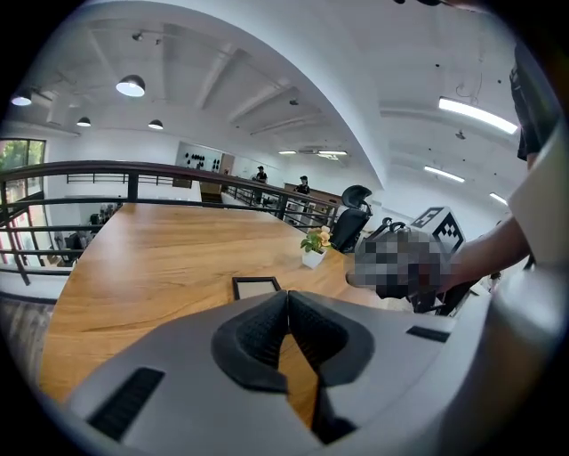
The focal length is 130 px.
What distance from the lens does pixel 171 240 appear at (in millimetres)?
358

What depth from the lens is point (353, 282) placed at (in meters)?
0.182

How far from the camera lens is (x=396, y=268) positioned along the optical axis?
0.499 ft

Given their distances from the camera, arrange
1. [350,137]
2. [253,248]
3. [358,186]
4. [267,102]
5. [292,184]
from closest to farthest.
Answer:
[253,248] < [358,186] < [350,137] < [267,102] < [292,184]

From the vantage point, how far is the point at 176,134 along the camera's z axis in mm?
3628

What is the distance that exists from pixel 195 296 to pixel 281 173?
5.973 meters

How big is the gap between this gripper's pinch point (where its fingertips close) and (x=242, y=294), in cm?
20.4

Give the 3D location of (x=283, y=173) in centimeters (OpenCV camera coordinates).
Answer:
(-6.1, -236.4, 565.3)

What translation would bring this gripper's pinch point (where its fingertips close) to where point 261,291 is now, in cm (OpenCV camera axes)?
(-6.0, 9.6, 17.9)

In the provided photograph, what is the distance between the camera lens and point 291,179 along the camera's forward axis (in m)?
5.679

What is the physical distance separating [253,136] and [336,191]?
14.578ft

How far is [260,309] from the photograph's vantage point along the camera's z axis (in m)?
0.077

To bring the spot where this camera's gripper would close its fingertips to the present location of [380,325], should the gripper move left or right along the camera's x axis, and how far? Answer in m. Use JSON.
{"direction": "right", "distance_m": 0.036}

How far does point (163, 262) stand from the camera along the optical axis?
263 millimetres

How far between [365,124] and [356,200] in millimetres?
2274

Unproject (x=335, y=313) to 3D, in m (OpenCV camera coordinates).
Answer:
(0.030, 0.051, 0.068)

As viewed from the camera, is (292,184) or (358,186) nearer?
(358,186)

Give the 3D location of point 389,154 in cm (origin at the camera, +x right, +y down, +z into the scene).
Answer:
(346.8, -238.9, 342.7)

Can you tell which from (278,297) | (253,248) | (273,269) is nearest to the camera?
(278,297)

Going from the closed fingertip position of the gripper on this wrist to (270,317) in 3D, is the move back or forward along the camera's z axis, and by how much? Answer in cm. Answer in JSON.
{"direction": "back", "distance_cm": 3.0}

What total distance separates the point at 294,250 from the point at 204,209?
59.0cm

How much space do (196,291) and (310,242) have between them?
0.357m

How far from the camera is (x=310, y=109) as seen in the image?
2909 mm

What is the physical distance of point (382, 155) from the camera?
3055mm

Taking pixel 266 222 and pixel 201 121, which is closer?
pixel 266 222

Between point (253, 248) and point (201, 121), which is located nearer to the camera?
point (253, 248)

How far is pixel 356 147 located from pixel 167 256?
9.555 feet
